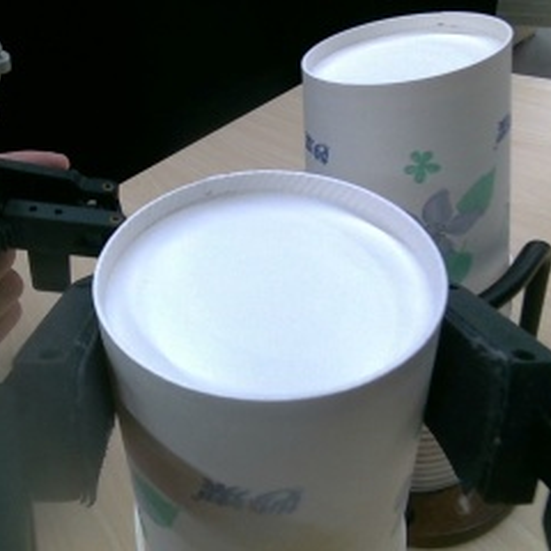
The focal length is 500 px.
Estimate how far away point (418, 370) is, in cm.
7.1
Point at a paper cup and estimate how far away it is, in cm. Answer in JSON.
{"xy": [409, 74], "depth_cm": 12.7}
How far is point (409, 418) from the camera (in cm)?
7.6
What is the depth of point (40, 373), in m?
0.07
